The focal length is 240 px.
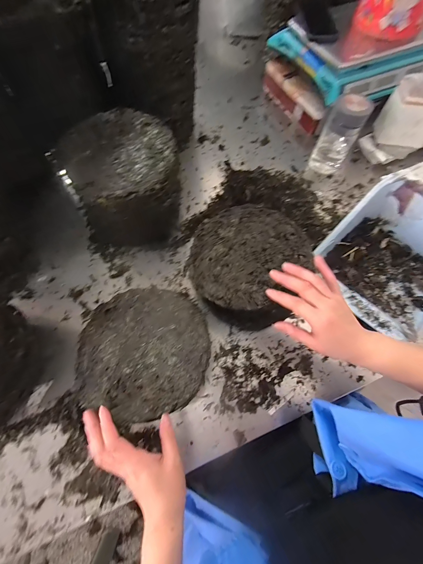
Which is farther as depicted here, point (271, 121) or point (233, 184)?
point (271, 121)

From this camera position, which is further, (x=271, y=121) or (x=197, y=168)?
(x=271, y=121)

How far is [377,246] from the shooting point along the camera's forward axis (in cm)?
53.6

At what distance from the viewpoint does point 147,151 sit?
17.23 inches

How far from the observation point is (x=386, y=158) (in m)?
0.660

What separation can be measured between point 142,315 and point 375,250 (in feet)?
1.694

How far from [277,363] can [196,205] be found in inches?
16.20

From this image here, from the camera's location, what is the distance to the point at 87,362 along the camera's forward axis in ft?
1.183

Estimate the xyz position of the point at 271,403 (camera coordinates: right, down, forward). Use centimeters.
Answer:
(10.9, 21.9, 43.5)

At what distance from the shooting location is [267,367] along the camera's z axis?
0.456 m

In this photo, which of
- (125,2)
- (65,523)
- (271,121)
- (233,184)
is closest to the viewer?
(65,523)

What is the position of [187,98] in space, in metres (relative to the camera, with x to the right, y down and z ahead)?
(-0.061, -0.469, 0.615)

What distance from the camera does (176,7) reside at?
446 mm

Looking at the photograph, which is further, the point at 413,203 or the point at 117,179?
the point at 413,203

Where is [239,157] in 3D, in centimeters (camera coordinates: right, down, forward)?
(7.9, -34.9, 67.8)

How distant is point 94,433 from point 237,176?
61.6 centimetres

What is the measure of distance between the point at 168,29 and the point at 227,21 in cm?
70.3

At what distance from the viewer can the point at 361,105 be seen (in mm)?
513

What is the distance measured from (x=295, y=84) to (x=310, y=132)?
0.484 feet

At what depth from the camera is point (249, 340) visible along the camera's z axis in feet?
1.563

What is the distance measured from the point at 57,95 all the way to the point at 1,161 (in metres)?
0.169

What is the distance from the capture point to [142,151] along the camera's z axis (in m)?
0.441

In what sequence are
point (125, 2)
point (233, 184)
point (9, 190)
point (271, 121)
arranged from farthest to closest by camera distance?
point (271, 121)
point (233, 184)
point (9, 190)
point (125, 2)
